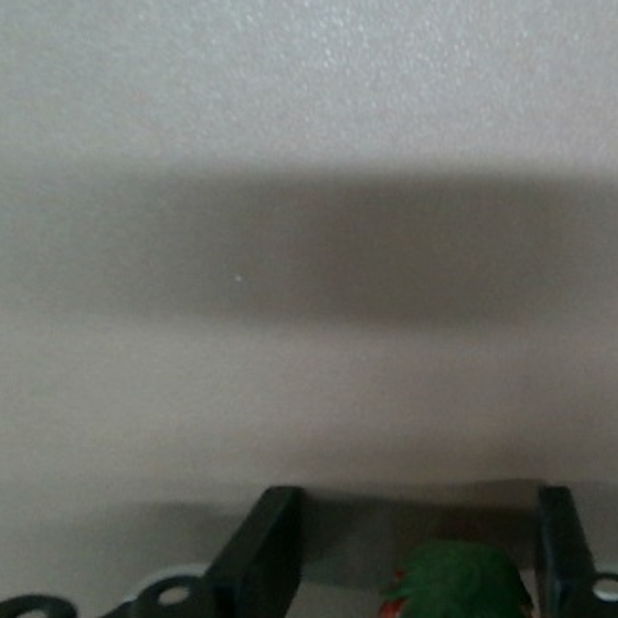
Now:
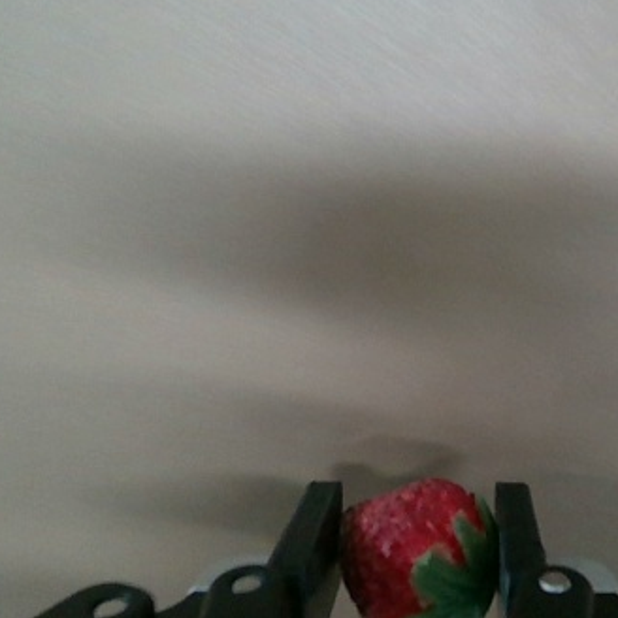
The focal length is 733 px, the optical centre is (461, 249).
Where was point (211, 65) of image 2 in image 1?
[546, 3]
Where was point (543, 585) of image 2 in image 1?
on the gripper
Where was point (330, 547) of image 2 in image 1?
on the gripper
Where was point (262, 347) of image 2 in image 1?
out of view
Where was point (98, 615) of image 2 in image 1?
on the gripper
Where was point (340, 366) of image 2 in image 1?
out of view
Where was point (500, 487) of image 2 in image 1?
on the gripper
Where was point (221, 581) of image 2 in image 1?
on the gripper
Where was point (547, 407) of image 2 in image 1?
out of view
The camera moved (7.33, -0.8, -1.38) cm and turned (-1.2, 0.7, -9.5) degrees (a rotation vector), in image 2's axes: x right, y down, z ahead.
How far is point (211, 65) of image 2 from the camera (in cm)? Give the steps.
Match in image 1: (546, 3)
Lens distortion: small
Corrected for the turn = (546, 3) rotated by (1.2, -0.7, 9.5) degrees = (578, 3)
Shift in x = 578 - 211 = 367 px
Pixels from centre = 578 - 461 = 117 px
Depth = (focal length * move right - pixels from centre * move ahead) / shift = (733 * 7.33 - 117 * (-1.38)) / 367 = (5372.89 - (-161.46)) / 367 = 5534.35 / 367 = 15.1 cm
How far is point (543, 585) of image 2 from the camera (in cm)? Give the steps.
Match in image 1: it moves with the camera, so can't triangulate
Estimated depth ~ 11.6 cm
